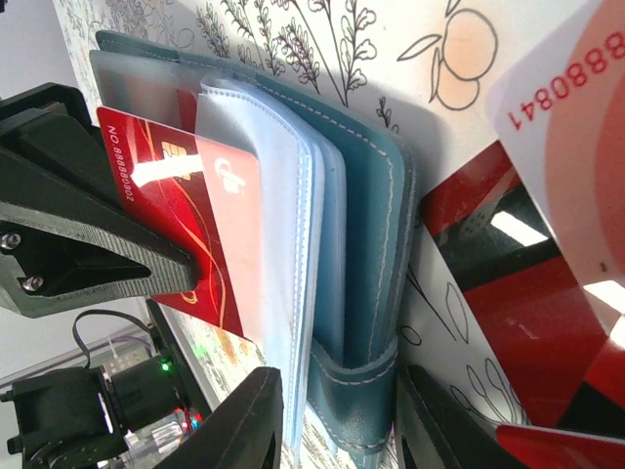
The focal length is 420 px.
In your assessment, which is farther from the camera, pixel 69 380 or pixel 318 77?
pixel 69 380

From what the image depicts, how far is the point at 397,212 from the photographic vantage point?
2.77 inches

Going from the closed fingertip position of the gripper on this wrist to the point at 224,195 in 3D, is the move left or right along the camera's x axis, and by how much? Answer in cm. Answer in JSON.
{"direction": "left", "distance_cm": 3.2}

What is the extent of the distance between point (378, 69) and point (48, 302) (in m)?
0.15

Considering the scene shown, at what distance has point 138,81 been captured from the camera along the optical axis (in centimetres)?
13.5

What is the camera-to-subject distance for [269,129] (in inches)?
3.46

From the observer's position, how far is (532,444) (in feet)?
0.20

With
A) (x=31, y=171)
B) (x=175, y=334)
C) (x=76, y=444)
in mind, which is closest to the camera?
(x=31, y=171)

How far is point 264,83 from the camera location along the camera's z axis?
0.10 meters

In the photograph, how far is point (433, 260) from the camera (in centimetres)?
7.5

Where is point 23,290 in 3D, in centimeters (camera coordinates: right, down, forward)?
(-10.7, 2.1, 16.0)

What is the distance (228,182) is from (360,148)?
0.167 feet

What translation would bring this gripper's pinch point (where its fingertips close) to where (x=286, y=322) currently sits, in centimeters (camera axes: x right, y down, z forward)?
(-1.3, -1.3, 0.7)

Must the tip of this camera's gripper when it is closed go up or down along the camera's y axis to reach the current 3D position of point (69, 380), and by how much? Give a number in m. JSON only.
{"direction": "down", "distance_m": 0.101}

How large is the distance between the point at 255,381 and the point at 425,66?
0.07m

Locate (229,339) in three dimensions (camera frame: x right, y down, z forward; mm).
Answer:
(-47, 60, 241)

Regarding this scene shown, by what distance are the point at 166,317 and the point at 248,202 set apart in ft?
1.29

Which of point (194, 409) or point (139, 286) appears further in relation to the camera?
point (194, 409)

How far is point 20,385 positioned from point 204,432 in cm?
41.2

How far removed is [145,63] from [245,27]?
40 millimetres

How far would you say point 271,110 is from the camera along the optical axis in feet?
0.28

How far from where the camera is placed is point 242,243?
0.12m

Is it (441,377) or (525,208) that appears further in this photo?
(441,377)

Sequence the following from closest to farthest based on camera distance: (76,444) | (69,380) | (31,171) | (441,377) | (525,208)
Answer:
(525,208) → (441,377) → (31,171) → (76,444) → (69,380)

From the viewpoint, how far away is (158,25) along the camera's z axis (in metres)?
0.17

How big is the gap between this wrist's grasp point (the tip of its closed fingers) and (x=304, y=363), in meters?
0.01

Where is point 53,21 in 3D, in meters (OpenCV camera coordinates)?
(-0.281, -0.230, 0.468)
